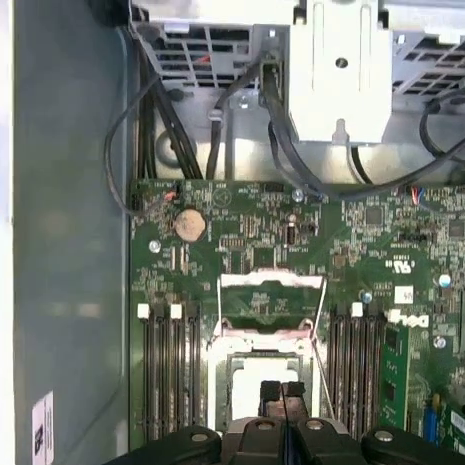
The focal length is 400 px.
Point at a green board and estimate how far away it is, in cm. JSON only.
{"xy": [390, 230], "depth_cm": 26.8}
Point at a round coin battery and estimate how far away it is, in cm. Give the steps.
Position in the image: (188, 223)
Endpoints: (182, 210), (197, 240)
Apparent size = √((197 − 182)² + (240 − 210)²) = 34 px
Actual size ≈ 2.2 cm
Depth = focal length × actual size / apparent size = 400 × 2.2 / 34 = 25.9 cm
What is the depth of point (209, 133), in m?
0.278
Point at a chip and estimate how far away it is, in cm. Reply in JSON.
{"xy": [245, 384], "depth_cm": 26.0}
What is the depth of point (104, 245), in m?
0.223
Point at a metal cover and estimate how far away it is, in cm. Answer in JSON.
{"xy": [270, 275], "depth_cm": 26.6}
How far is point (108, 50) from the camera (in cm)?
22.1
